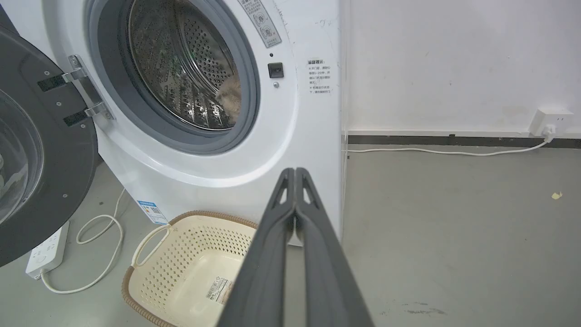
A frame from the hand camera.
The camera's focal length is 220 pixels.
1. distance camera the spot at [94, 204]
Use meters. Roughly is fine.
Depth: 0.90 meters.
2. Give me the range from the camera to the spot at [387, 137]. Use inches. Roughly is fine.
I'd say 36 inches.
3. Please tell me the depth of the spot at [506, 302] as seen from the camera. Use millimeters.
Roughly 442 millimeters from the viewpoint.
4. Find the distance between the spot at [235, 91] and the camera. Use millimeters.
Maybe 573 millimeters.
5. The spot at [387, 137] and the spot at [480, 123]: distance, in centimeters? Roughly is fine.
Somewhere around 32 centimeters.
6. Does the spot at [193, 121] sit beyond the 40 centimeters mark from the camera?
Yep.
